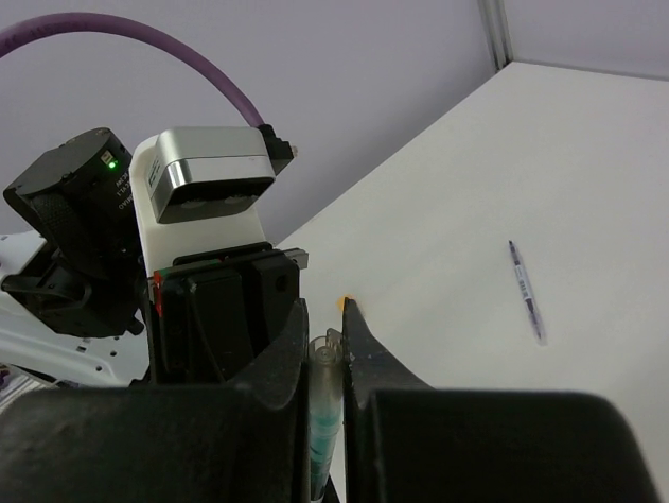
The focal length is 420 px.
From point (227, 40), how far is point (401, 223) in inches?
14.54

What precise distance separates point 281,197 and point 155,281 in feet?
1.97

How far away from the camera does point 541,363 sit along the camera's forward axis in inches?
15.77

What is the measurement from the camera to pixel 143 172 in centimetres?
17.0

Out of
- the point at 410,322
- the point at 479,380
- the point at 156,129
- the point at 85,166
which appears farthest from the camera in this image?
the point at 156,129

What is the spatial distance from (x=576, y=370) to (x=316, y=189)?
528 mm

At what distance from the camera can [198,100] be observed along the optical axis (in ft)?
2.04

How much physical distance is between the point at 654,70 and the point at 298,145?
551mm

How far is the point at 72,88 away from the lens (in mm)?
545

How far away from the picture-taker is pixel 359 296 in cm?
56.4

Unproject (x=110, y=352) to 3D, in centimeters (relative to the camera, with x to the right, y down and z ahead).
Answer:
(-22.2, 10.0, 40.7)

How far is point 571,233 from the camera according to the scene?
480mm

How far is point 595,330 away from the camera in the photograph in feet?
1.31

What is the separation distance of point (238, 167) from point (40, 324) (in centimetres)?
34.2

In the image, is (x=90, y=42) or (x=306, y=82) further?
(x=306, y=82)

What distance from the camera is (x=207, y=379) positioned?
6.91 inches

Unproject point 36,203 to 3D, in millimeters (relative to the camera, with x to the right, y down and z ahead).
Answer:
(-148, -24, 203)

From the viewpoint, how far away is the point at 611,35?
62.1 cm

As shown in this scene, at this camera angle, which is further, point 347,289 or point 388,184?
point 388,184

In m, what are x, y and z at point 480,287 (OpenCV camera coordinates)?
(0.172, 0.042, 0.488)

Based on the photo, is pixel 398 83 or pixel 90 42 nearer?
pixel 90 42

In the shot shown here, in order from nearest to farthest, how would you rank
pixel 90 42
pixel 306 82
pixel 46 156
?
1. pixel 46 156
2. pixel 90 42
3. pixel 306 82

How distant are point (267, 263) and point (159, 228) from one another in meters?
0.05
